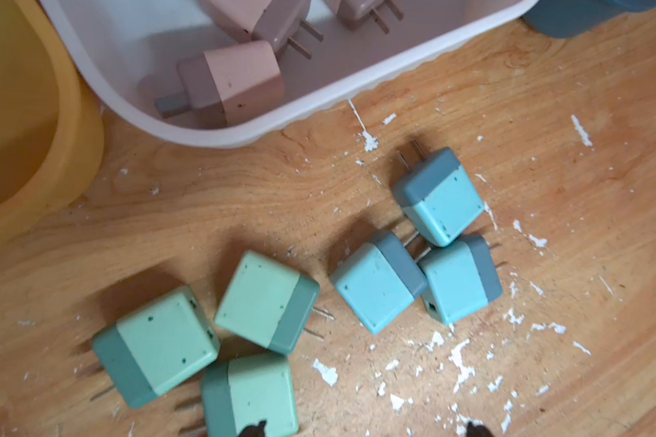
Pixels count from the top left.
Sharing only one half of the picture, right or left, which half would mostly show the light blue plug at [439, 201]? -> right
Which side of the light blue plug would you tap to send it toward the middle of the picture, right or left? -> right
